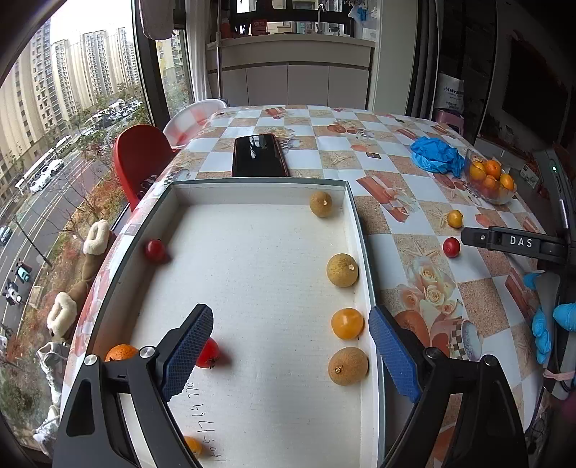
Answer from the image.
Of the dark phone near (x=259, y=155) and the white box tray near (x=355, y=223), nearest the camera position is the white box tray.
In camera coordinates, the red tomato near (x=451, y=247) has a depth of 7.7 inches.
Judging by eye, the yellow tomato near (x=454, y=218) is 8.8 inches from the camera.
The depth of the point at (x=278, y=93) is 52.0 inches.
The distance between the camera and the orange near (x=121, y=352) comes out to 4.4 inches.
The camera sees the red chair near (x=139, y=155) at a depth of 27.1 inches.
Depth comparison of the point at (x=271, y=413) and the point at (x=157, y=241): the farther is the point at (x=157, y=241).
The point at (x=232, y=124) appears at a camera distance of 17.7 inches.
